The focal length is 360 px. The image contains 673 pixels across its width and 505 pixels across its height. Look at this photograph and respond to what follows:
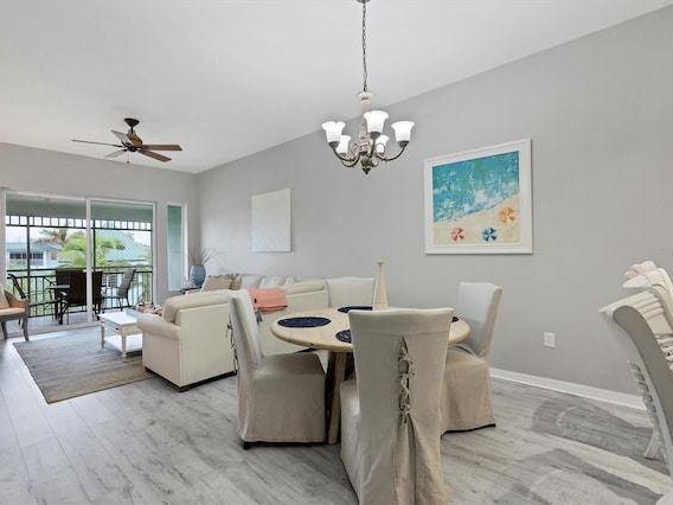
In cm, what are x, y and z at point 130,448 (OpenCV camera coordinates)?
(-127, 121, 218)

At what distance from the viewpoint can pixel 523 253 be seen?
320 centimetres

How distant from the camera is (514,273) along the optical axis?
326cm

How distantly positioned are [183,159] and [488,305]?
5.59 metres

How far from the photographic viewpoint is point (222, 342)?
3.34 meters

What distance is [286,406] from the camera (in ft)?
7.23

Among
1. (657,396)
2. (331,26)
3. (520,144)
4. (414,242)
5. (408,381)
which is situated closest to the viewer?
(657,396)

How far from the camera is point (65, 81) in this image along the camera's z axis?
3306mm

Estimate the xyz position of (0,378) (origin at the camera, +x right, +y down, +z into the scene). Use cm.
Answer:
(-324, 122, 336)

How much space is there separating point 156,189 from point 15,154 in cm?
204

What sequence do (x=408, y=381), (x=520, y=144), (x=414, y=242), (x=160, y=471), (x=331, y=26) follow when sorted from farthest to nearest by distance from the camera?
(x=414, y=242), (x=520, y=144), (x=331, y=26), (x=160, y=471), (x=408, y=381)

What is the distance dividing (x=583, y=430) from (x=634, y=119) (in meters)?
2.23

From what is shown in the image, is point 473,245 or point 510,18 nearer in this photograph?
point 510,18

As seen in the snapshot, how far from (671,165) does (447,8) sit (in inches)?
74.8

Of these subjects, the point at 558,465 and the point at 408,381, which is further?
the point at 558,465

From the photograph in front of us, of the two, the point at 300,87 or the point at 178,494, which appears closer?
the point at 178,494

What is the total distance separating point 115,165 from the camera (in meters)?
6.11

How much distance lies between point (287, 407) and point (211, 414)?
2.64ft

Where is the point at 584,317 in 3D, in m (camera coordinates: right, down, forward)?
(1.96, 0.51, 2.93)

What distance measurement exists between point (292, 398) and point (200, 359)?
4.44 feet

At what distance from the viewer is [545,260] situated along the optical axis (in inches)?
122

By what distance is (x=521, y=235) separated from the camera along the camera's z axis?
10.5ft

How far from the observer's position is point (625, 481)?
188 cm
